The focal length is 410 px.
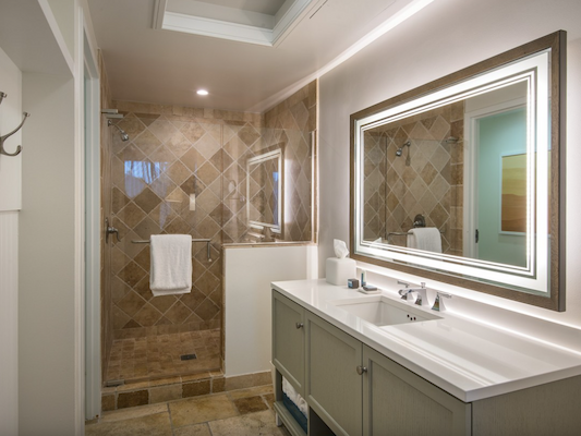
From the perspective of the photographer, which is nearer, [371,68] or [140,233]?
[371,68]

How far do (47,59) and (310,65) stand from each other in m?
1.92

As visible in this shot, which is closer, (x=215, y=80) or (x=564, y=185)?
(x=564, y=185)

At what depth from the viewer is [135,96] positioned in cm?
365

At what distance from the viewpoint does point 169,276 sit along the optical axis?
9.27ft

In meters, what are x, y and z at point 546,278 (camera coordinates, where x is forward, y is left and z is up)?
(1.38, -0.85, -0.20)

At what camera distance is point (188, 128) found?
290 cm

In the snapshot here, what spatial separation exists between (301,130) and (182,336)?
203 centimetres

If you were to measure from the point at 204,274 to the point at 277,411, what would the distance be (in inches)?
46.5

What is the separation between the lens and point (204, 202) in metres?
2.89

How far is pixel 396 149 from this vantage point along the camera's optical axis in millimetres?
2201

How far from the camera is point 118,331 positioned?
3.42 m

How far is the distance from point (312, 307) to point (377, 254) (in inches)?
24.3

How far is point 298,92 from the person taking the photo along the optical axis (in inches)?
132

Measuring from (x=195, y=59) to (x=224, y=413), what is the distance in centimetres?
231

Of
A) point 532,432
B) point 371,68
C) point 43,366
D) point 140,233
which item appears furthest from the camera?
point 140,233

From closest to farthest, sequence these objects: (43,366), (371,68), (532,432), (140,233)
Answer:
(532,432)
(43,366)
(371,68)
(140,233)

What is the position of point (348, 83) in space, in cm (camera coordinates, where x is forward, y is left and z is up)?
(261, -37, 86)

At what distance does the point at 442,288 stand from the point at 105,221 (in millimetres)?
2124

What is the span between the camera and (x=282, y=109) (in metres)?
3.67

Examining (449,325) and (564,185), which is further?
(449,325)

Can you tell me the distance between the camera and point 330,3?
1993 millimetres

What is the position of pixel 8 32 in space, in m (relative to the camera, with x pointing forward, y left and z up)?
(1.04, 0.74, 0.49)
